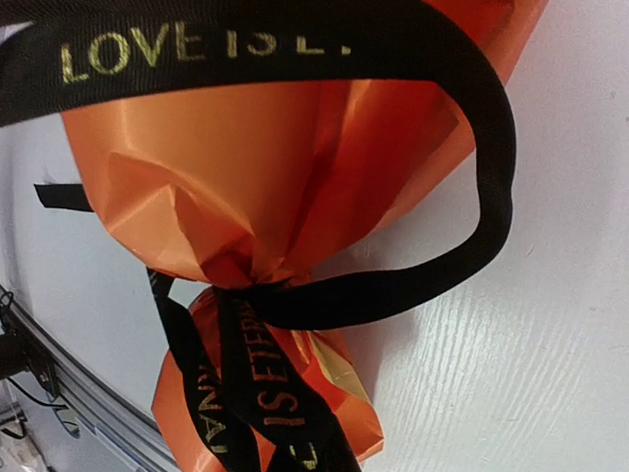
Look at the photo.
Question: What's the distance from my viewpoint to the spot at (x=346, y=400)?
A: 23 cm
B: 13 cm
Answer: B

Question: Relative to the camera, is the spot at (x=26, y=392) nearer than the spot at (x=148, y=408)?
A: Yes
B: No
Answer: B

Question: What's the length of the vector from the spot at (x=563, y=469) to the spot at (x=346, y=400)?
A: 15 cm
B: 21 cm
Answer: A

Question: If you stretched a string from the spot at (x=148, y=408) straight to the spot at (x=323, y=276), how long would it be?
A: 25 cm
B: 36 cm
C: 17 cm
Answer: A

